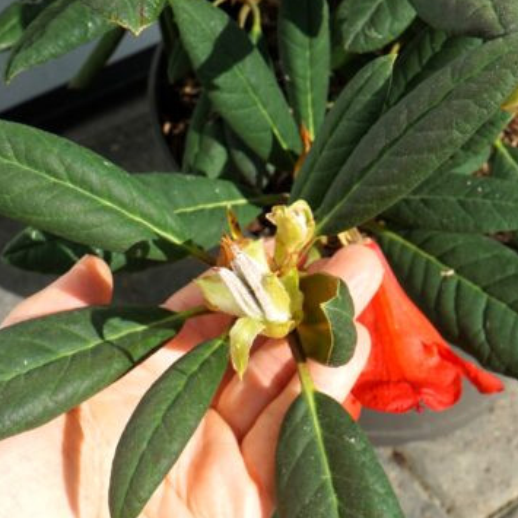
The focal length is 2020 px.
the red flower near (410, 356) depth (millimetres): 729
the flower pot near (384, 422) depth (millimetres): 950
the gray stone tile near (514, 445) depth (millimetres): 1012
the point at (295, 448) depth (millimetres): 664
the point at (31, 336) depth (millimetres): 657
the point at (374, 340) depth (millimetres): 733
